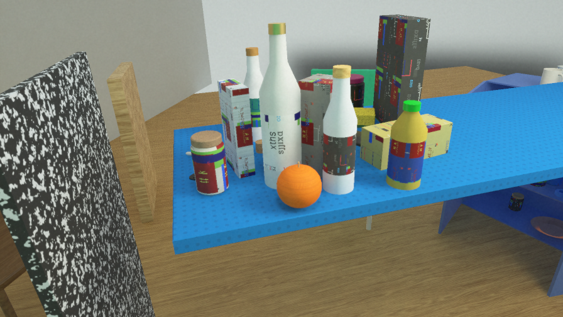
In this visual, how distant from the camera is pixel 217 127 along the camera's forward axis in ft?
3.38

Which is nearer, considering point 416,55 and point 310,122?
point 310,122

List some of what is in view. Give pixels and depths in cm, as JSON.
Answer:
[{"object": "box", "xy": [237, 126], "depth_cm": 69.2}, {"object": "jar", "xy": [209, 162], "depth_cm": 64.3}, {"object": "bottle", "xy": [279, 110], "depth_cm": 62.2}]

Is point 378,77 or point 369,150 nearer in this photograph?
point 369,150

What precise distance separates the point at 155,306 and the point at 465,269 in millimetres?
1502

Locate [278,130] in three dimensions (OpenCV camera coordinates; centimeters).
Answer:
(-0.5, -5.0, 63.7)

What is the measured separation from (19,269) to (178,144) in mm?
802

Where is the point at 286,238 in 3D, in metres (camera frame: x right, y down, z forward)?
(0.031, 0.457, 2.036)

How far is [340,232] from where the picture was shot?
6.773 feet

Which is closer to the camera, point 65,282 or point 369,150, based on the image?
point 65,282

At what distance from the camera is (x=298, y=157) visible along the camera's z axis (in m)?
0.68

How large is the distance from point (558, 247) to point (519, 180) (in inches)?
61.55

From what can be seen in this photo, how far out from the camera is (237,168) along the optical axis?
2.396 ft

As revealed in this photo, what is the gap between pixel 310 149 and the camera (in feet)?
2.35

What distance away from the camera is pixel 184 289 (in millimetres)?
1710

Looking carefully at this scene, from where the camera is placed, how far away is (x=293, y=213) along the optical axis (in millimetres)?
613

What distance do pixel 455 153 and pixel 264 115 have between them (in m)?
0.47

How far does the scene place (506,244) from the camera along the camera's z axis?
1.91m
